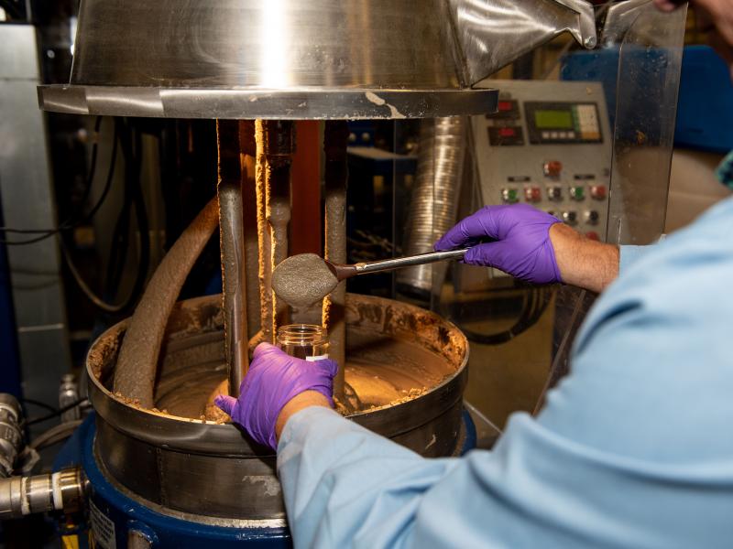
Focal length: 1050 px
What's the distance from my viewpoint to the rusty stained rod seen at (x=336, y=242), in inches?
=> The camera sees the rusty stained rod seen at (x=336, y=242) at a depth of 49.3 in.
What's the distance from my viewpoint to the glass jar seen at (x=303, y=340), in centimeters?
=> The glass jar seen at (x=303, y=340) sits 119.1 cm from the camera.
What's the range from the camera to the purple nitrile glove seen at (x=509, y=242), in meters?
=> The estimated depth of the purple nitrile glove seen at (x=509, y=242) from the camera is 1.308 m.
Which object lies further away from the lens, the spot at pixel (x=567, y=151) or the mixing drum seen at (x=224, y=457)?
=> Between the spot at pixel (x=567, y=151) and the mixing drum seen at (x=224, y=457), the greater distance from the camera belongs to the spot at pixel (x=567, y=151).
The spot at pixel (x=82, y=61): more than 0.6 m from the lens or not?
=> yep
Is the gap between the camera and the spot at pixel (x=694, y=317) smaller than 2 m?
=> yep
